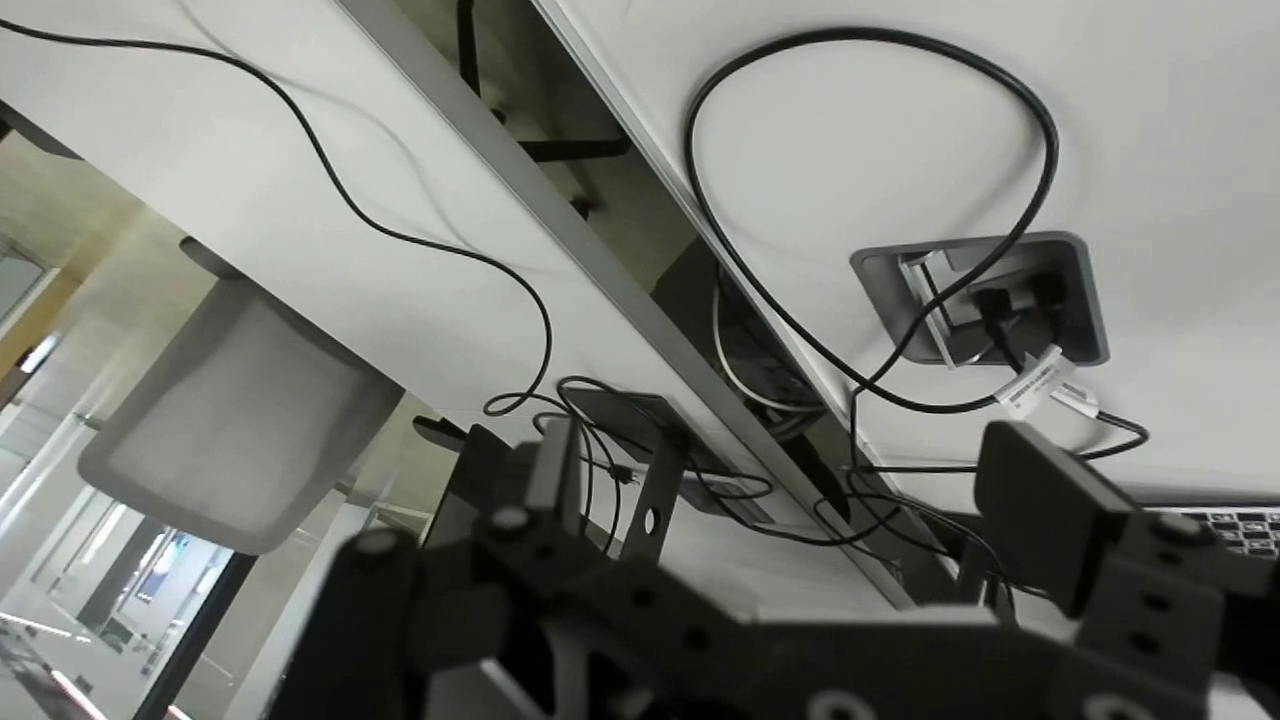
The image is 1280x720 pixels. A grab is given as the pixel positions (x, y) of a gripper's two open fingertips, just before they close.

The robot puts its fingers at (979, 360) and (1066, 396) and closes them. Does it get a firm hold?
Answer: Yes

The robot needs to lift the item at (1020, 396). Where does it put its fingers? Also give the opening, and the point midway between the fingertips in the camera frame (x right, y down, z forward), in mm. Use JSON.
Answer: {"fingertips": [[1004, 345], [1054, 402]], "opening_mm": 73, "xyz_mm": [275, 10, 516]}

